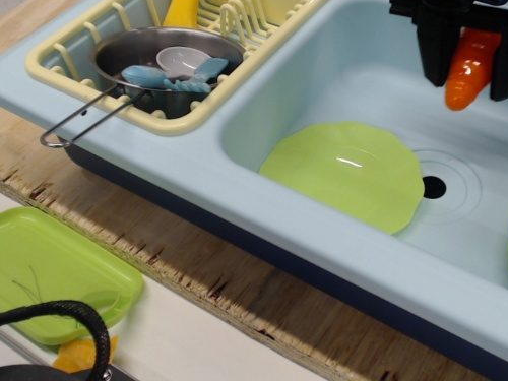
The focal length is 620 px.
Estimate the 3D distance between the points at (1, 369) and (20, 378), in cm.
1.1
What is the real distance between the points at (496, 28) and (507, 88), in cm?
3.3
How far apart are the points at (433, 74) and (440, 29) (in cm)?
3.1
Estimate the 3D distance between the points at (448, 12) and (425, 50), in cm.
2.4
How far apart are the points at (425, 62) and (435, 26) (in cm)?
2.6
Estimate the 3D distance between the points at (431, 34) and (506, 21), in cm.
3.9
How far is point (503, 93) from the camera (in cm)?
33.7
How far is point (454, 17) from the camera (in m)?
0.331
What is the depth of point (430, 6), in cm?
32.5
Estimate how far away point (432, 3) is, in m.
0.327
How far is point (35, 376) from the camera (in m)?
0.261
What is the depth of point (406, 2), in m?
0.340
